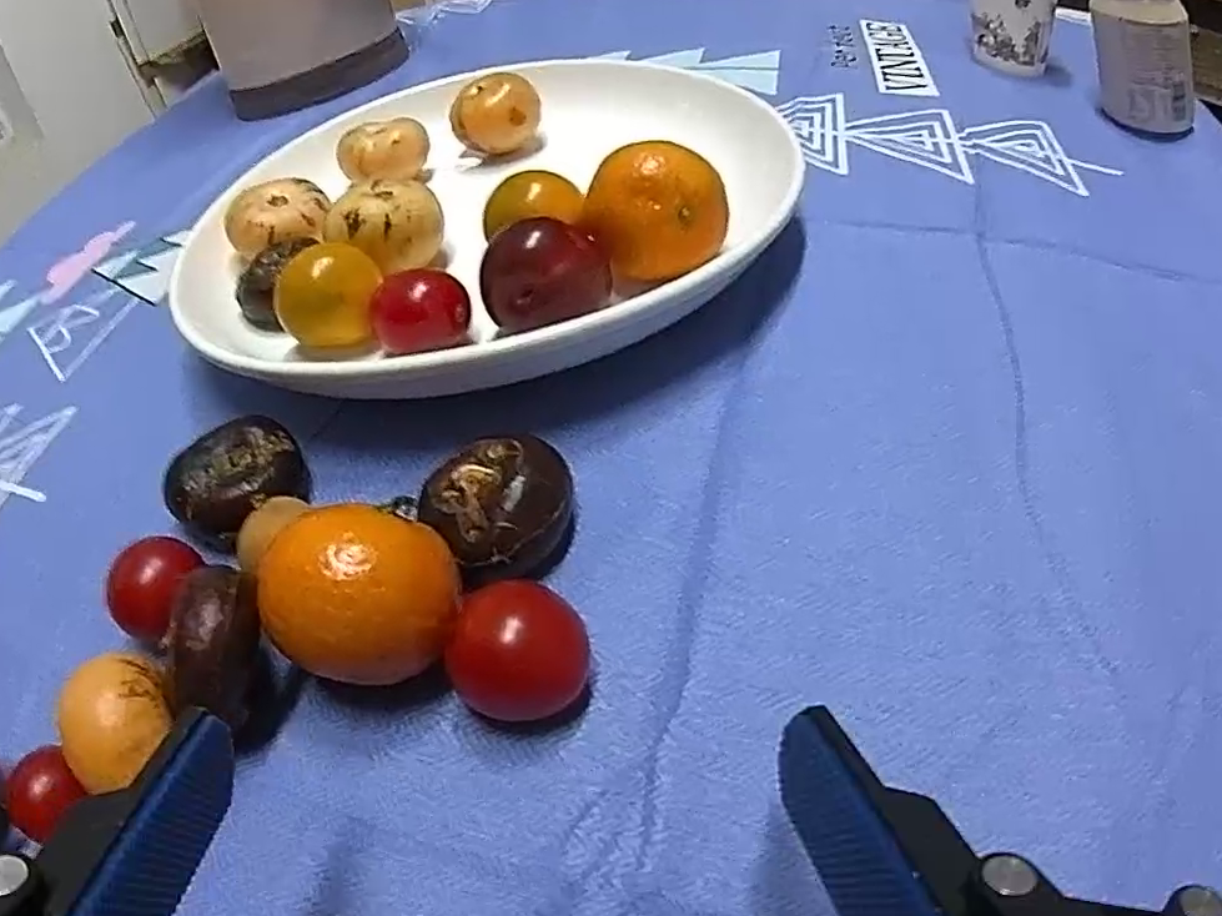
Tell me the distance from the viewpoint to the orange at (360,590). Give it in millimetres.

156

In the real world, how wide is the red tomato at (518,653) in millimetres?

30

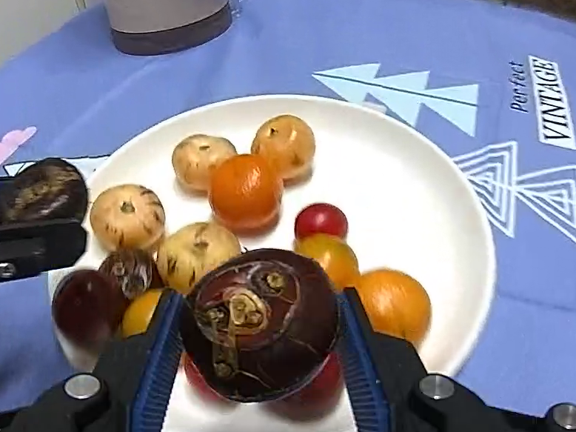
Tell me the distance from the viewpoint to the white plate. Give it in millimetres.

281

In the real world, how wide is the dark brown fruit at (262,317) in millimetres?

39

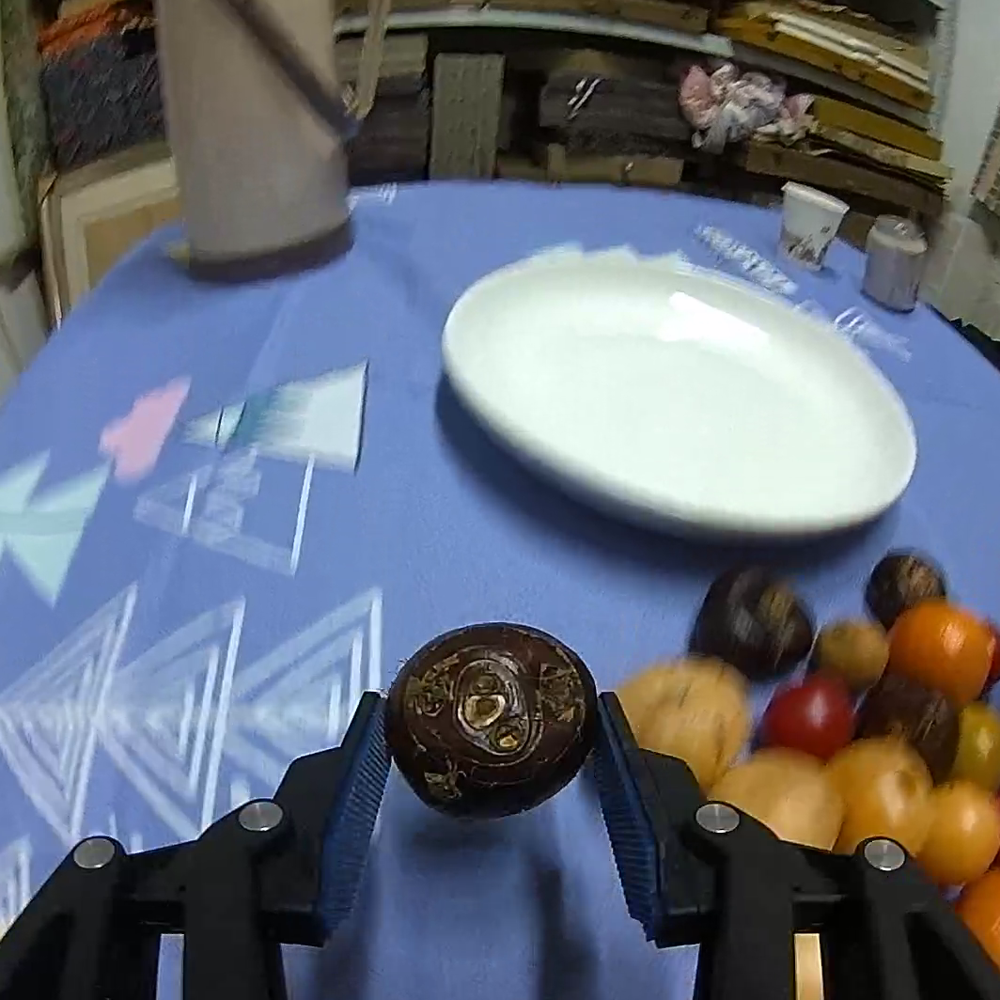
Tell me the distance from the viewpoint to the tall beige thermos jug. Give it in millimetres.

316

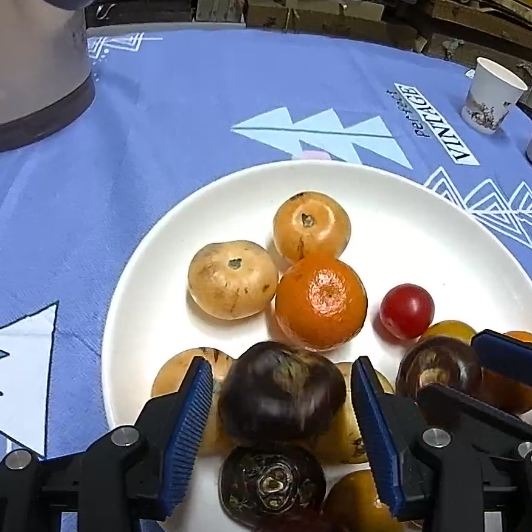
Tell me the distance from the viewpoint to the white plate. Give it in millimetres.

249

